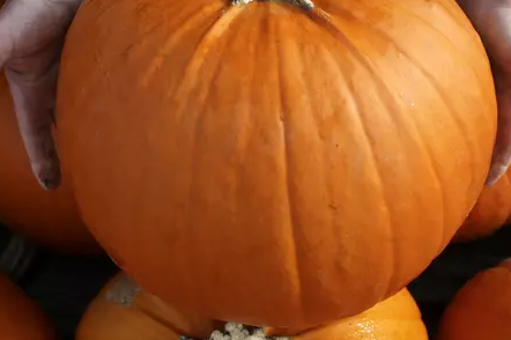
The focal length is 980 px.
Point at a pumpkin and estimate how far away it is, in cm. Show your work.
Position in the image: (275, 119)
Endpoints: (57, 102), (490, 137)
Span in pixels = sqrt((490 - 57)^2 + (137 - 102)^2) = 434 px
Physical span ≈ 30.5 cm
Depth = focal length * physical span / span in pixels = 980 * 30.5 / 434 = 68.9 cm
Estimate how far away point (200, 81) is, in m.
0.669
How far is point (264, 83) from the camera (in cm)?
66.4
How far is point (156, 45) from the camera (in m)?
0.683
